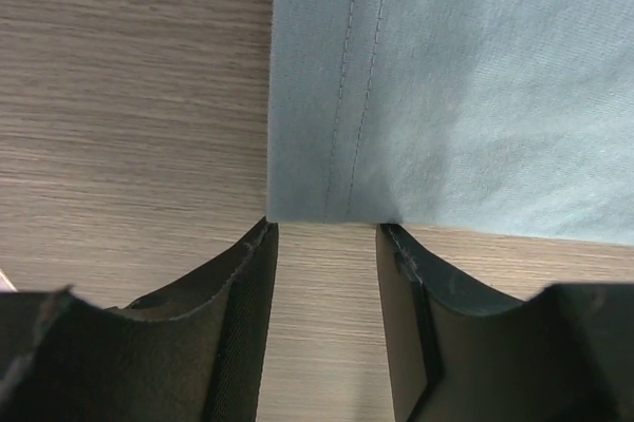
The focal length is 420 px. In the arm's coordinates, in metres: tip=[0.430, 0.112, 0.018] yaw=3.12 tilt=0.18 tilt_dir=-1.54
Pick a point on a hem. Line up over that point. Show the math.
Hem: at (353, 75)
Going straight down, the gripper lands at: (329, 221)
Error right in the picture ≈ 0.007 m
Error up in the picture ≈ 0.058 m
Picture right, in the arm's axes = (cos(yaw), sin(yaw)) = (cos(3.12), sin(3.12)) = (-1.000, 0.022)
Picture up, in the arm's axes = (-sin(yaw), cos(yaw)) = (-0.022, -1.000)
Move = error right * picture right + error up * picture up = 0.007 * (-1.000, 0.022) + 0.058 * (-0.022, -1.000) = (-0.008, -0.058) m
Target = tip + move = (0.430, 0.112) + (-0.008, -0.058) = (0.422, 0.054) m
Distance to move = sqrt((-0.008)^2 + (-0.058)^2) = 0.059 m
Lined up to begin with (within 0.02 m)? 0.059 >= 0.02, so no
